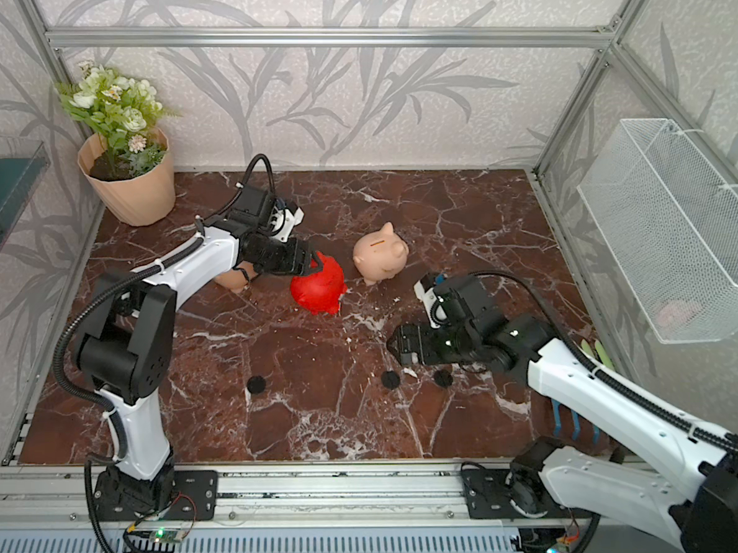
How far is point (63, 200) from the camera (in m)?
1.07
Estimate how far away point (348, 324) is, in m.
0.95
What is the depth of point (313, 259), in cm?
88.9
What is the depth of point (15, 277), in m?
0.90
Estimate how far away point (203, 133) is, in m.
1.18
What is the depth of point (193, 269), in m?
0.59
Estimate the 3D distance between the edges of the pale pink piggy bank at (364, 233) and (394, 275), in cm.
10.7
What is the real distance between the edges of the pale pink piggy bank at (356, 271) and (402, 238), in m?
0.12
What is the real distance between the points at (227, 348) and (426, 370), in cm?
39.3
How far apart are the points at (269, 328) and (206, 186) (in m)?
0.44
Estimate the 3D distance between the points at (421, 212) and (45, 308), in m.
0.90
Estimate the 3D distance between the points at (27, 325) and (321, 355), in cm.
60.5
